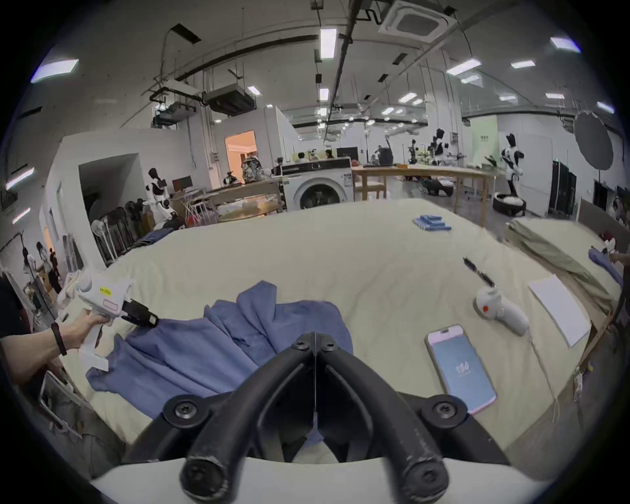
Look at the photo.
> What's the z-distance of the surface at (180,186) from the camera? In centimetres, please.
roughly 430.5 centimetres
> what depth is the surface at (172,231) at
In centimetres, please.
roughly 112.8 centimetres
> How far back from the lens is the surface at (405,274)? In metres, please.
roughly 0.410 metres
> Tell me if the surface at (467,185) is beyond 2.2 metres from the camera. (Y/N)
Y
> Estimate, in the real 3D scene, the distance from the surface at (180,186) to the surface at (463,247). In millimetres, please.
roughly 6118 millimetres
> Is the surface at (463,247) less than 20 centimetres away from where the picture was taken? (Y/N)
N
